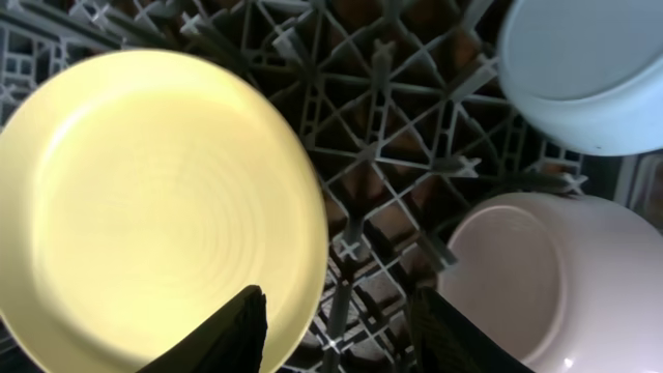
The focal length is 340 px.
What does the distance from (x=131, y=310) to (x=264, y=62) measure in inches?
7.61

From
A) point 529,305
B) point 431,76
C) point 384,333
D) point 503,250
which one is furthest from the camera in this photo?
point 384,333

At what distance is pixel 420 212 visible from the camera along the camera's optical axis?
0.843ft

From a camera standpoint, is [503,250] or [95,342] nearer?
[503,250]

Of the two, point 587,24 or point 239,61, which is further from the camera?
point 239,61

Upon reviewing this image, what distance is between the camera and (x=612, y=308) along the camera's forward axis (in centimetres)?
13.2

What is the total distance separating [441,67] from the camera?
0.804ft

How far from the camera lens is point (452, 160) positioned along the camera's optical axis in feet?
0.757

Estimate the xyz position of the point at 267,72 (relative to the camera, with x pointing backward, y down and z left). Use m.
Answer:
(-0.261, -0.090, 0.051)

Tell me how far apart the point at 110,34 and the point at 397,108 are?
22.7 cm

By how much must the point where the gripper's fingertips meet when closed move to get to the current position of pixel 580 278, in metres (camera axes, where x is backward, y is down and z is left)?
(-0.041, 0.003, -0.101)

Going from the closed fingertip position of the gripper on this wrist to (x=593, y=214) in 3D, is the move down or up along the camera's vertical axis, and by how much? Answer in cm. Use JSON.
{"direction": "up", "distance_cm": 2.1}

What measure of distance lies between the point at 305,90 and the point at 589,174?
0.209m

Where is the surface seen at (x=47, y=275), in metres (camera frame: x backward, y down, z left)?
(-0.210, 0.055, 0.181)

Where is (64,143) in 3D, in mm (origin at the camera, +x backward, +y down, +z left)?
(-202, -27, 163)

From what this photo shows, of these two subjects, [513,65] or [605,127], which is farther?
[513,65]

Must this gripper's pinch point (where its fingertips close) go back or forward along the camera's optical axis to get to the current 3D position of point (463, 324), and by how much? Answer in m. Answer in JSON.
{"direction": "back", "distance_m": 0.025}

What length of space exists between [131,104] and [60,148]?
2.11 inches

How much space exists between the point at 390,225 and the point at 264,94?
5.58 inches

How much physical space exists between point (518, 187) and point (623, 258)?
0.095 metres

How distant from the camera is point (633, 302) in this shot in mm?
133

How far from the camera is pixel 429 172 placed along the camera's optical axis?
9.77 inches

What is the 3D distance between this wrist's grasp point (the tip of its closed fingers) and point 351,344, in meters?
0.200

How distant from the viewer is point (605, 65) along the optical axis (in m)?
0.152

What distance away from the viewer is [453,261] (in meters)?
0.203

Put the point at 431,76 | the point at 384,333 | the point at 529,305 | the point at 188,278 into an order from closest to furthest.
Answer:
the point at 529,305, the point at 188,278, the point at 431,76, the point at 384,333

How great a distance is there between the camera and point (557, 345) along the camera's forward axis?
135mm
